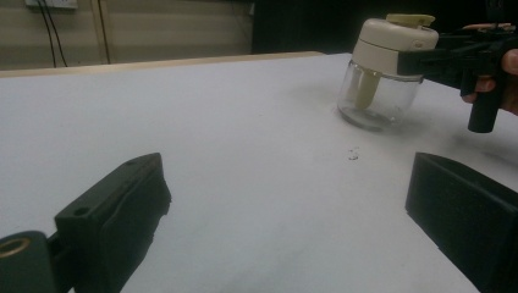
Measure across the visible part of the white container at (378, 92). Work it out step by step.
True size ~ 12.7 cm
Edge pixels: (364, 128), (406, 15)
Size in the image = sqrt((406 - 364)**2 + (128 - 15)**2) = 121 px
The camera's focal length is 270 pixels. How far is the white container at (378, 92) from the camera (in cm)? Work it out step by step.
Distance from the camera = focal length * true size / size in the image = 270 * 12.7 / 121 = 28.3 cm
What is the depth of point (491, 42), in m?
0.25
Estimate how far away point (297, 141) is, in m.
0.28
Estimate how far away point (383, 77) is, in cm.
28.6
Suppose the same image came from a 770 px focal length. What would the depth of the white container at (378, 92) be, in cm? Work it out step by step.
Distance from the camera = focal length * true size / size in the image = 770 * 12.7 / 121 = 80.8 cm
